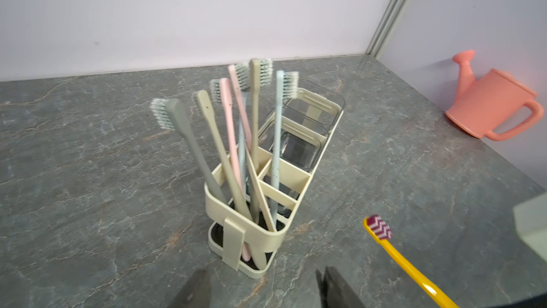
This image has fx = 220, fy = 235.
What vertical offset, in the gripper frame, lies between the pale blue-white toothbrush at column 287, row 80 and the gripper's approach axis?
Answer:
up by 63 millimeters
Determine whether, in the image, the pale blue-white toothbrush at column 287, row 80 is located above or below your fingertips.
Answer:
above
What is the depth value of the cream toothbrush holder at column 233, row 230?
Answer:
~188 millimeters
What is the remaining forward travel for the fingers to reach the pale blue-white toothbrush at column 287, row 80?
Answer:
~108 millimeters
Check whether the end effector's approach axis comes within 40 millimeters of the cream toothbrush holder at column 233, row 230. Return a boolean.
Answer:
false
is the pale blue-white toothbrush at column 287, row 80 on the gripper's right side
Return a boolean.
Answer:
true
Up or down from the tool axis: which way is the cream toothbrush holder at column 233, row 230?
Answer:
down
